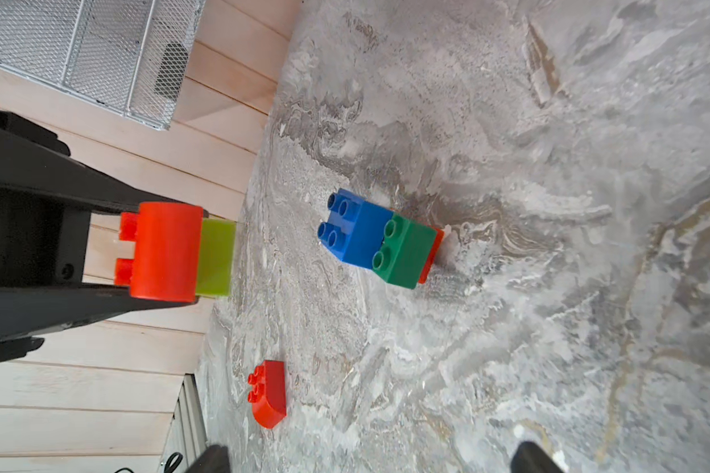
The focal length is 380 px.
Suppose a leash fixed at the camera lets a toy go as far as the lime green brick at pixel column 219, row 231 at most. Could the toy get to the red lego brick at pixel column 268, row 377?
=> No
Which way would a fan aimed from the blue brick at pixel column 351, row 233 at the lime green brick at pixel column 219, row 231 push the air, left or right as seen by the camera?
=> Left
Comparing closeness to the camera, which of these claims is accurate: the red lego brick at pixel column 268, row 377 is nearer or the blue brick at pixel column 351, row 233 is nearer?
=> The blue brick is nearer
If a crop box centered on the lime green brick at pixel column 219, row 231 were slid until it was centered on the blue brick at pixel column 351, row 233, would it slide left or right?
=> Right
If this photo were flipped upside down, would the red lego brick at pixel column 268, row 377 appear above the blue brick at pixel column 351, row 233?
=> Yes
